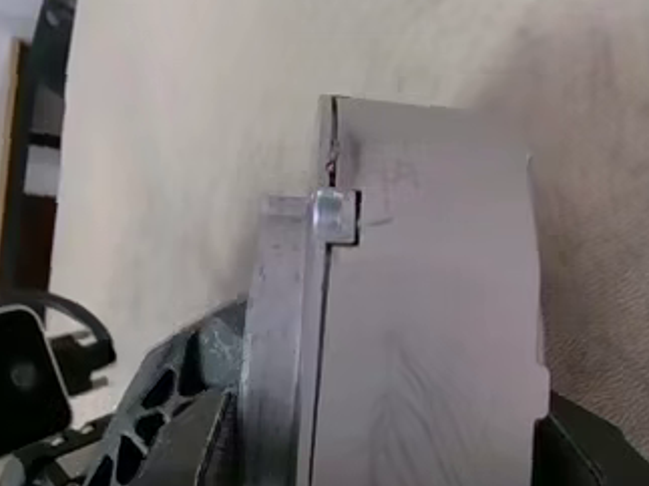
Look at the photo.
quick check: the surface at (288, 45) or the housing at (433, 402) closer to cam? The housing at (433, 402).
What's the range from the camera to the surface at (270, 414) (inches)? 3.5 inches.
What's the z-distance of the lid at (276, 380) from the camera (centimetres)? 9.0 centimetres.
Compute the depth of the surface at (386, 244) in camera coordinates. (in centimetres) 8.9 centimetres.
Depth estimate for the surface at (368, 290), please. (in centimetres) 8.6 centimetres.
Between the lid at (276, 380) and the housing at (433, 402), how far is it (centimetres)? 1.8 centimetres.
